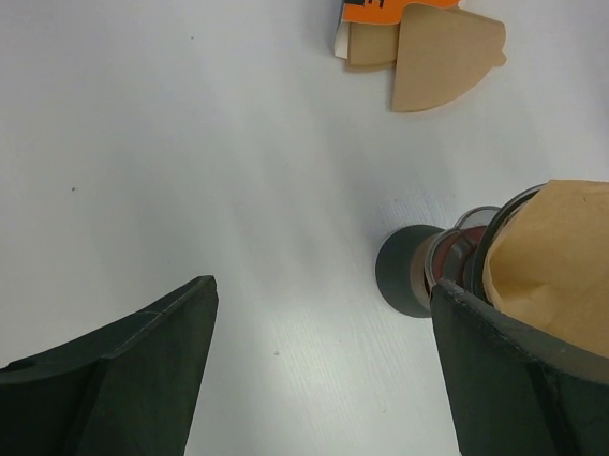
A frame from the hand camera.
Prompt: Approach-axis distance from fingertips to the brown paper coffee filter seen at [568, 271], please. Measure in inches.
Response: 2.5 inches

Prompt: With respect to the gripper, is the brown paper coffee filter seen at [568, 271] located on the left or on the right?
Response: right

